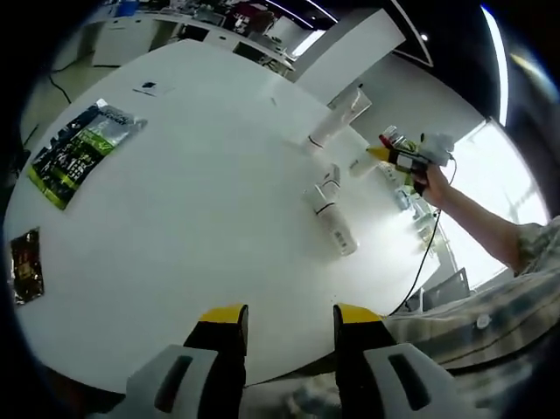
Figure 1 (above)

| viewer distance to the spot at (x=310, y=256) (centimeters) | 23.5 |
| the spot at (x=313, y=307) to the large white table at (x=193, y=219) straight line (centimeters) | 16.0 |
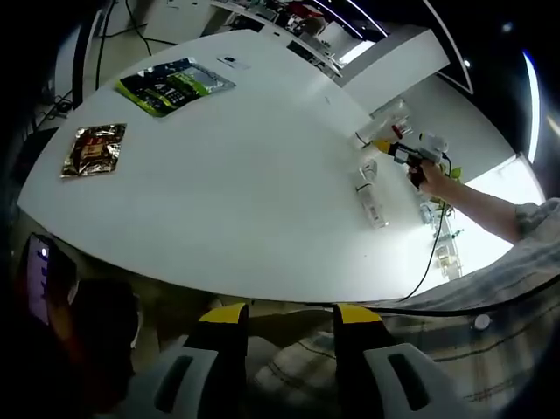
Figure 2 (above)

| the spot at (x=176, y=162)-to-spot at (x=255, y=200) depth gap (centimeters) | 4.1 |
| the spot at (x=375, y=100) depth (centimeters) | 216.8 |
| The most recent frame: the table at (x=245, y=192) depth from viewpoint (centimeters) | 17.1 |
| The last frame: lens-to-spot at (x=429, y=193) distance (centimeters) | 36.2 |
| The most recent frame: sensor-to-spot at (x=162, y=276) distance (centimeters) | 10.0 |
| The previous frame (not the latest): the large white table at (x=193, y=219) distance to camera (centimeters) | 15.8 |
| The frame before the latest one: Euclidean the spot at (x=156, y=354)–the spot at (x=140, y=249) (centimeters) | 8.3 |
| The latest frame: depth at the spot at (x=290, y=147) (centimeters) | 24.8 |
